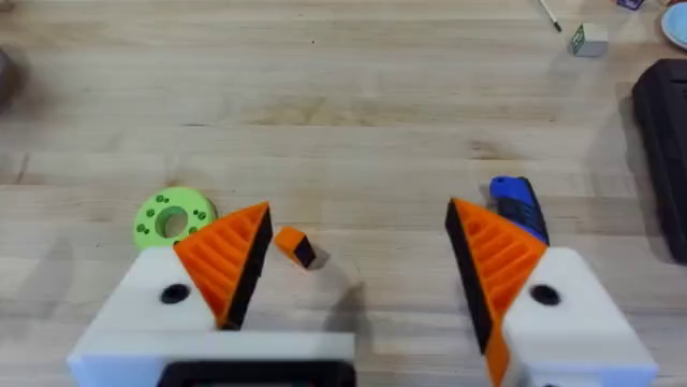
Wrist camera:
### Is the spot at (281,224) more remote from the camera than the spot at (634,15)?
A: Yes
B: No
B

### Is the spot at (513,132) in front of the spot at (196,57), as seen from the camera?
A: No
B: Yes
B

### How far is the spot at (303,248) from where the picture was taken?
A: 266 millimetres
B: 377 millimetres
B

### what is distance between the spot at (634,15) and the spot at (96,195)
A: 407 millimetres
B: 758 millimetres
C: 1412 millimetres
B

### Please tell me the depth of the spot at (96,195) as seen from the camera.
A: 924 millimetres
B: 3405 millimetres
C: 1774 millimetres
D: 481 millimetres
D

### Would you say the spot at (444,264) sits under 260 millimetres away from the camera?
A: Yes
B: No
B

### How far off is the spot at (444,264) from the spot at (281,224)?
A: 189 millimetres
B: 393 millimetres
A

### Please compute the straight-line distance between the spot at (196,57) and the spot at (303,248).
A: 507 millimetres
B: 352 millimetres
B

